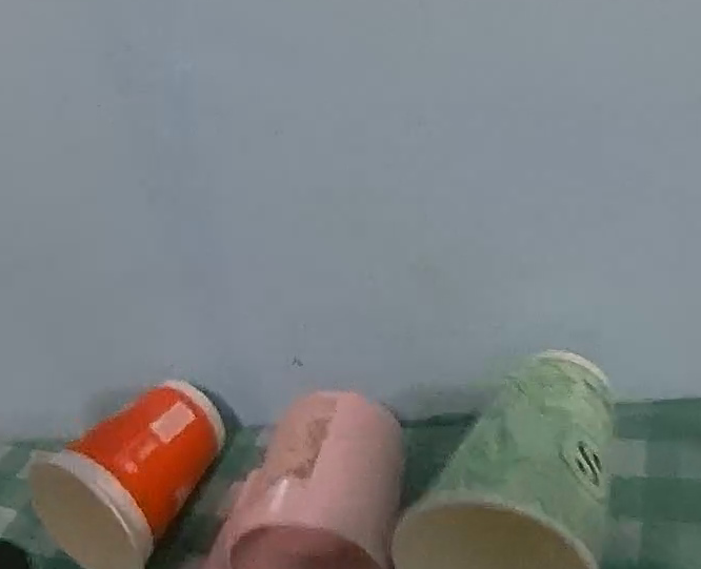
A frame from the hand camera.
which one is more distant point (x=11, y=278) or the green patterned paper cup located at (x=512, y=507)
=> Point (x=11, y=278)
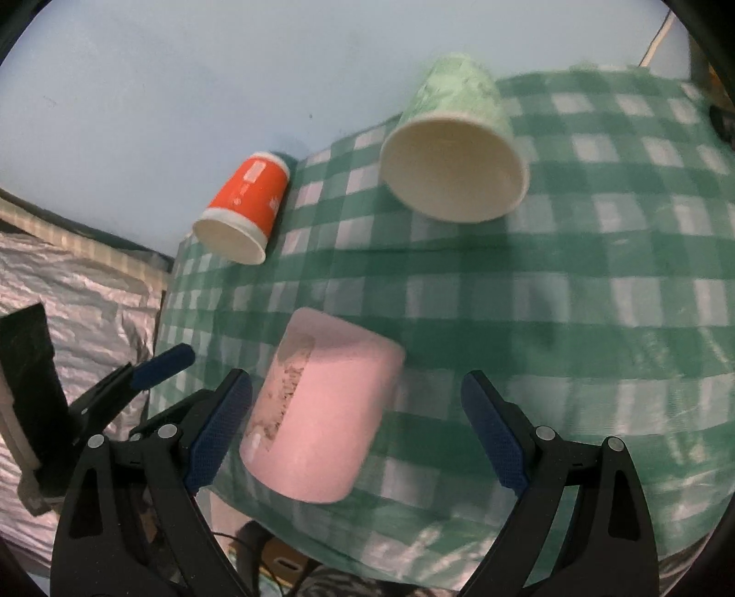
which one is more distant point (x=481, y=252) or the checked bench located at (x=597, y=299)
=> Point (x=481, y=252)
